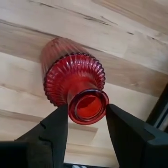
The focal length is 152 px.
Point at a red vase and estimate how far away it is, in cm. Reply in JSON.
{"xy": [75, 93], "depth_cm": 11.2}
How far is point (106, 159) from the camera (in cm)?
32.0
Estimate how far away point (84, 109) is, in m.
0.116
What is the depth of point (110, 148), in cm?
30.9
